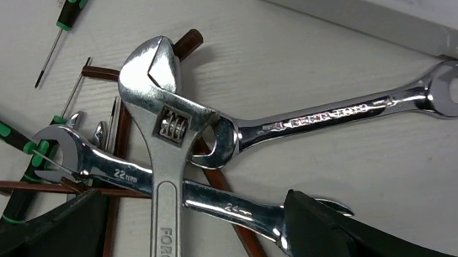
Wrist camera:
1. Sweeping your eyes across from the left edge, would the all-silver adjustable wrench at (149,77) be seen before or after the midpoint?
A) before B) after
A)
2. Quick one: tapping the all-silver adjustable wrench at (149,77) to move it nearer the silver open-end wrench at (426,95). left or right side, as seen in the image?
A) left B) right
A)
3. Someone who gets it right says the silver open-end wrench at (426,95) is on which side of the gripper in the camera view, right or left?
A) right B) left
A)
